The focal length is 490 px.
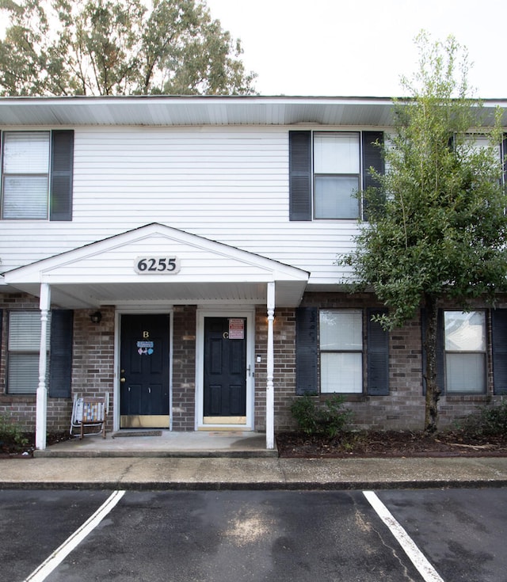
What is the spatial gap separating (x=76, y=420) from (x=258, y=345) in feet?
10.6

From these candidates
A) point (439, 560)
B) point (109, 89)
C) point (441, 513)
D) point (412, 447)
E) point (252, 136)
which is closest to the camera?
point (439, 560)

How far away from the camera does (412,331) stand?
28.7 ft

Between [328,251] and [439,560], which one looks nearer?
[439,560]

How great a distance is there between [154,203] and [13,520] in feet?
17.5

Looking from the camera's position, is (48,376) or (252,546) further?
(48,376)

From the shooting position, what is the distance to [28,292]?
312 inches

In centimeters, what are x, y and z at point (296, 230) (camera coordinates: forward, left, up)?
(846, -74, 103)

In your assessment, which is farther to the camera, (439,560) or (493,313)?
(493,313)

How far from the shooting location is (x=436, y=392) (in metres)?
7.93

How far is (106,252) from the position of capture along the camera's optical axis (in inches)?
273

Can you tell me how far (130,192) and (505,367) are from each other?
23.9 feet

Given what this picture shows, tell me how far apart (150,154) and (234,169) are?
1486 millimetres

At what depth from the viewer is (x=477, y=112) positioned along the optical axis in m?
8.30

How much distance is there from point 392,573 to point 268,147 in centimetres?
683

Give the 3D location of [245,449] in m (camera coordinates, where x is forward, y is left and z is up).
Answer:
(7.01, 0.12, -2.25)

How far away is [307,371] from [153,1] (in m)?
15.4

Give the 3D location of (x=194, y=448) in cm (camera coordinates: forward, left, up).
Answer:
(711, 85, -227)

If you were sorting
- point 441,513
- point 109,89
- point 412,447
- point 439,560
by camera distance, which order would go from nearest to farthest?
point 439,560
point 441,513
point 412,447
point 109,89

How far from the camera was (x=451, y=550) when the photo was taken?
4.10 m

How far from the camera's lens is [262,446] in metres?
7.21

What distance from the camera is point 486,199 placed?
287 inches

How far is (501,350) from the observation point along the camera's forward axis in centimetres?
874
